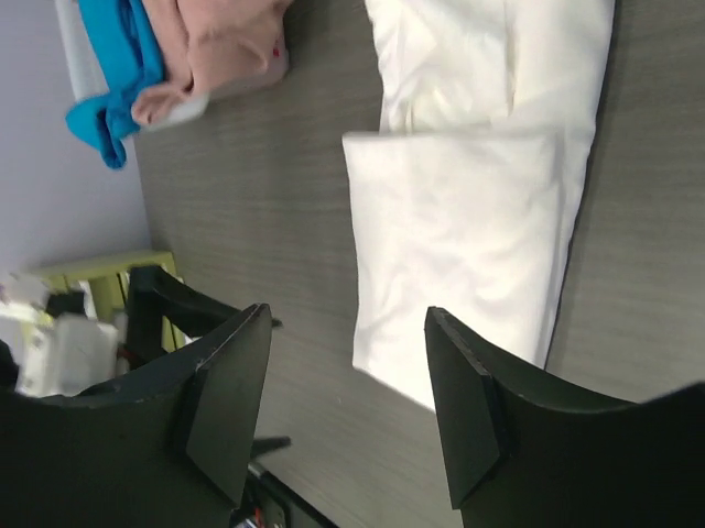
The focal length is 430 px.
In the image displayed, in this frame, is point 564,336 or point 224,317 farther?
point 224,317

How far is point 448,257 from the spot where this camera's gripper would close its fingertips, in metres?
0.16

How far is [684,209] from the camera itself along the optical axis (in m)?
0.21

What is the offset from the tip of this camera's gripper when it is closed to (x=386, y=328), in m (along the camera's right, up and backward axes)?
(0.029, -0.034, -0.199)

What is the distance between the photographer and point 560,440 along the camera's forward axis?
5.3 cm

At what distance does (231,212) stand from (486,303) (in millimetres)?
353

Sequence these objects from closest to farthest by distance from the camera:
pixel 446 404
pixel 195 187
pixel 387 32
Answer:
pixel 446 404, pixel 387 32, pixel 195 187

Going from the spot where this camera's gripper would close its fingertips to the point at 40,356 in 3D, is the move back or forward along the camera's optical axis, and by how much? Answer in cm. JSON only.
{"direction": "forward", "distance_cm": 4.5}

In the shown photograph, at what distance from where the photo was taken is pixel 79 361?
0.666 feet

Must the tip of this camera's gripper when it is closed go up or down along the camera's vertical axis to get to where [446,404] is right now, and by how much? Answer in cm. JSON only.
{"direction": "down", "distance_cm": 2.0}

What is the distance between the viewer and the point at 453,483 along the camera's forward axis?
0.354 ft

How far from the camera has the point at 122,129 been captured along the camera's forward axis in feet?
1.26

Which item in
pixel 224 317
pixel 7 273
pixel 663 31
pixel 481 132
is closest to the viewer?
pixel 663 31

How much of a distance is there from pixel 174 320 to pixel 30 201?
530mm

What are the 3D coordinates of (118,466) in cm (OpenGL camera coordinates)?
(-3.2, -2.8, -5.8)

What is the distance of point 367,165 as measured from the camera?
1.021 ft

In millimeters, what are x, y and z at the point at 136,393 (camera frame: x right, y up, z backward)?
(-37, -22, -72)

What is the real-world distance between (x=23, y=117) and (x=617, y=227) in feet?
2.61

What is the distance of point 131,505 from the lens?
0.06 meters

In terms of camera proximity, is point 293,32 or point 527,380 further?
point 293,32

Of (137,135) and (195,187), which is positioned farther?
(137,135)

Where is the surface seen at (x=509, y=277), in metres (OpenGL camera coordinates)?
(0.095, -0.009, -0.262)

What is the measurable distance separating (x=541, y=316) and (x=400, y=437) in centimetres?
19.8

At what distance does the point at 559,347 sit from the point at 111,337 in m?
0.27

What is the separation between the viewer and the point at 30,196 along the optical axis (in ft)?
2.19

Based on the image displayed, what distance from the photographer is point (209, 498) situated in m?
0.09

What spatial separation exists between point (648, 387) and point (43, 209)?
81.1cm
